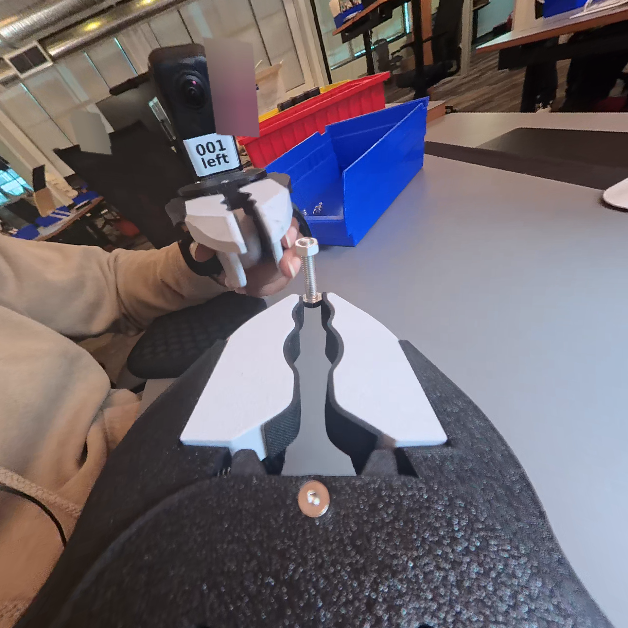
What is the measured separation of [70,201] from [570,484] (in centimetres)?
519.0

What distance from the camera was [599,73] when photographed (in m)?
1.465

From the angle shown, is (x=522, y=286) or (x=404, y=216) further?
(x=404, y=216)

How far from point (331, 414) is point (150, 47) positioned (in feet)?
24.670

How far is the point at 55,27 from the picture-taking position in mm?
3999

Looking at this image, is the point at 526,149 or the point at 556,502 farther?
the point at 526,149

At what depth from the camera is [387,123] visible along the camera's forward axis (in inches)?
19.02

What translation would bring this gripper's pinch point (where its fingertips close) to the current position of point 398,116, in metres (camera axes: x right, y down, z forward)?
(0.150, -0.340, 0.322)

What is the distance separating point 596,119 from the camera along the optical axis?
0.403 m

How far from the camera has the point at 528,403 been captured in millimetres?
170

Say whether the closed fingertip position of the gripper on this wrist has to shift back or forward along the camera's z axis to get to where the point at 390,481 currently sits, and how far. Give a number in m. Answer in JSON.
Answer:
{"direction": "back", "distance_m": 0.092}

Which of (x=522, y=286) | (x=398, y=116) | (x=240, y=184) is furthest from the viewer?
(x=398, y=116)

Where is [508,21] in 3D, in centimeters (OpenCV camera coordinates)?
(338.5, -510.8, 459.5)

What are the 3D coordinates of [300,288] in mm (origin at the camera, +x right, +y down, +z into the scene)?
(-18, -34, 348)

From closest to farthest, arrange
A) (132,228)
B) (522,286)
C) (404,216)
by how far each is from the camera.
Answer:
(522,286) → (404,216) → (132,228)

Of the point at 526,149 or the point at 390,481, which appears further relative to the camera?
the point at 526,149

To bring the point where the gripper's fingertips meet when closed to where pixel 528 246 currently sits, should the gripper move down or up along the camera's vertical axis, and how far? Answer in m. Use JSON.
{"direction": "up", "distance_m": 0.059}

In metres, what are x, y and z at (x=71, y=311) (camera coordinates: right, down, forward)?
(-0.294, -0.003, 0.319)

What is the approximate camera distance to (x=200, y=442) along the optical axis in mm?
63

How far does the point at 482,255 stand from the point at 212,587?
0.323m

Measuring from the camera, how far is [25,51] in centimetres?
424.9

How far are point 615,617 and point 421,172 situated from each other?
0.534 metres

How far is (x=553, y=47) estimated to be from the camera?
1.372 m

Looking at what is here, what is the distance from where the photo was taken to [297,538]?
45mm

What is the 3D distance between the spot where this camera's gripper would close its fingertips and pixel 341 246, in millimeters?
263

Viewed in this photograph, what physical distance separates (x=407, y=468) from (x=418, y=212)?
0.394 meters

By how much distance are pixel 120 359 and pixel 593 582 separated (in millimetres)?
2249
